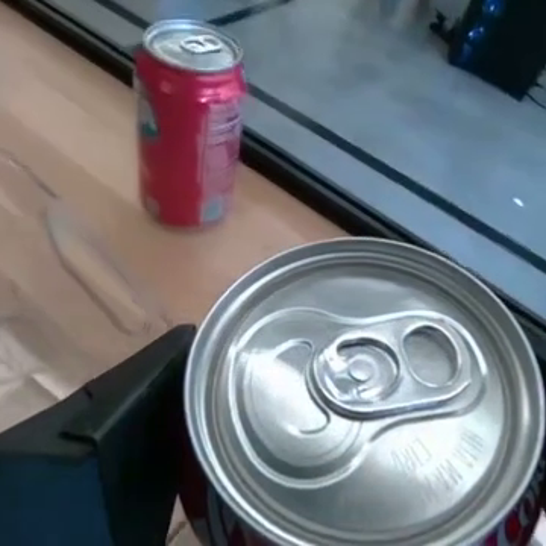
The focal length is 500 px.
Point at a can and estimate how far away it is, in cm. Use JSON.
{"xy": [364, 395], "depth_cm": 7.2}
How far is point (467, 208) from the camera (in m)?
1.808
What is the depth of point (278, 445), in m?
0.068
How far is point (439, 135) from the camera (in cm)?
208.4
